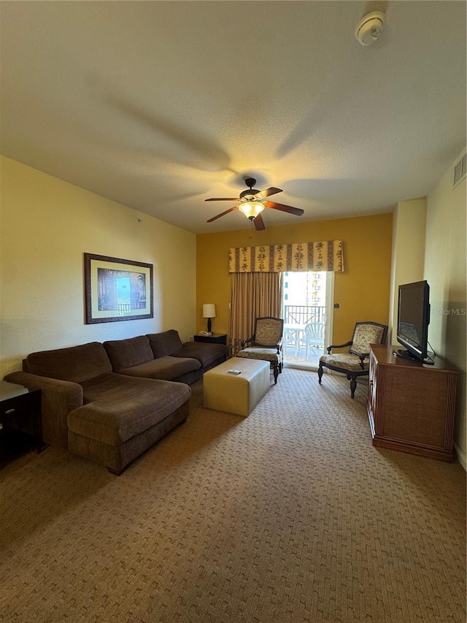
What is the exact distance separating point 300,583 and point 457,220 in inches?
121

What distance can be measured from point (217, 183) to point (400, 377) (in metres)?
2.84

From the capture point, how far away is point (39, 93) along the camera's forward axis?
5.64 ft

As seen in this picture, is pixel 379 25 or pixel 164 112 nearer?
pixel 379 25

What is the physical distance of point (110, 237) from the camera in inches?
147

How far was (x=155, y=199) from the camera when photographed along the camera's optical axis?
3623mm

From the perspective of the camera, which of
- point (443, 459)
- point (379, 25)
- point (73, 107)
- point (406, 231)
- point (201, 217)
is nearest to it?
point (379, 25)

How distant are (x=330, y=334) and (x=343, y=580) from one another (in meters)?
3.69

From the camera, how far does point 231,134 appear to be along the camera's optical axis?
6.97 feet

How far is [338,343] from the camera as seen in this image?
4.61 metres

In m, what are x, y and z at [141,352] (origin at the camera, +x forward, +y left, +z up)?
(3.86, 1.37, -0.61)

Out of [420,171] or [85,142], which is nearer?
[85,142]

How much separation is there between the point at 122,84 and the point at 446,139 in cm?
255

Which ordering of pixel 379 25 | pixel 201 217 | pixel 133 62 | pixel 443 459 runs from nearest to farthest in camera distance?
pixel 379 25 < pixel 133 62 < pixel 443 459 < pixel 201 217

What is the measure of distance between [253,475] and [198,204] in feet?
11.4

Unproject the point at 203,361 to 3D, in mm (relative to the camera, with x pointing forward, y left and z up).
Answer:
(4199, 495, -811)

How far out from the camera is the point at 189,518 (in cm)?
165

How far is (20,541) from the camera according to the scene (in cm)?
148

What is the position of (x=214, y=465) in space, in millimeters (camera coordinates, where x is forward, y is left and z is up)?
(2146, 155, -1286)

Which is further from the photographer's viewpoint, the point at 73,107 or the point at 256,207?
the point at 256,207

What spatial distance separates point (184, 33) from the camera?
1.32m

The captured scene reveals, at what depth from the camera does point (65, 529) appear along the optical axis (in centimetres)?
156

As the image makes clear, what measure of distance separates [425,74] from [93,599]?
3318 mm
